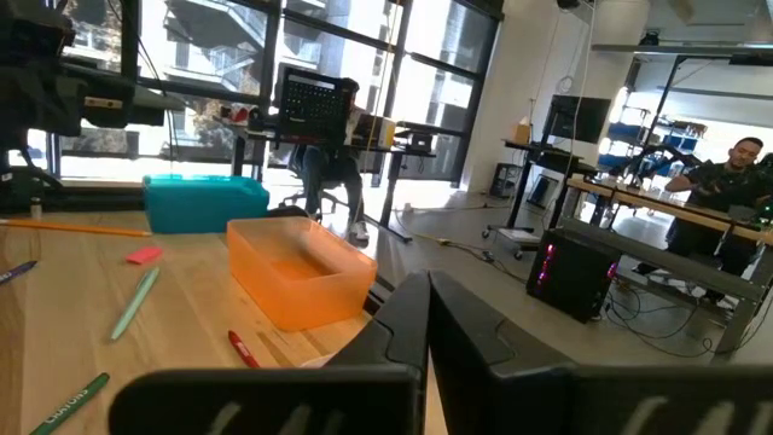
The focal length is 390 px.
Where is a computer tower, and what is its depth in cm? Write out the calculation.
Position in the image: (575, 265)
Edge pixels: (558, 307), (585, 239)
Apparent size = √((585 - 558)² + (307 - 239)²) = 73 px
True size ≈ 51.2 cm
Depth = focal length · true size / apparent size = 390 · 51.2 / 73 = 273.5 cm
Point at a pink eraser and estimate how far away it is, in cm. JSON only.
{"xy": [149, 253], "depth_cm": 52.6}
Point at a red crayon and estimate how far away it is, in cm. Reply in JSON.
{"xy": [237, 343], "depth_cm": 38.3}
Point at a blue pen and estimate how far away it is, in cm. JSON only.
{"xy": [22, 267], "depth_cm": 43.3}
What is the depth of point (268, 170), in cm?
381.7
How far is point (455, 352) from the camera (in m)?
0.07
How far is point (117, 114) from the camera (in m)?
0.46
